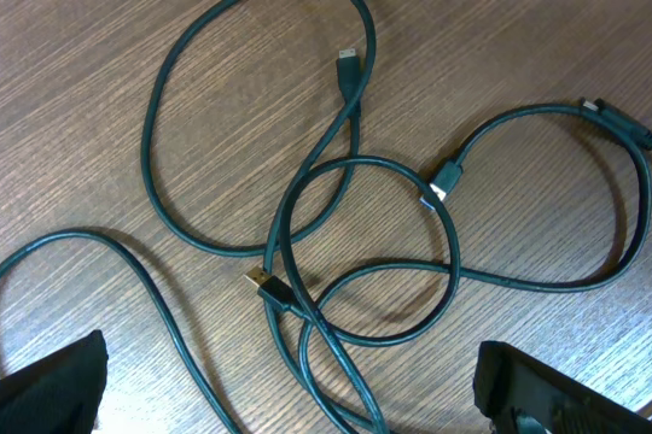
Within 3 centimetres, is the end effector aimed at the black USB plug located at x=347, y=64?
No
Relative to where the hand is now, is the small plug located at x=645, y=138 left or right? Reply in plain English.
I'd say right.
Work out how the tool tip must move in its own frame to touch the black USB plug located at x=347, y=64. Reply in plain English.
It's 3.1 centimetres to the right, 5.6 centimetres up and 19.9 centimetres forward in the gripper's frame.
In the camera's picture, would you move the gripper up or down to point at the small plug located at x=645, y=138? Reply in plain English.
Needs to go up.
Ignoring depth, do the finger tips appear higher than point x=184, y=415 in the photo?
Yes.
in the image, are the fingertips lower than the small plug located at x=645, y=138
Yes.
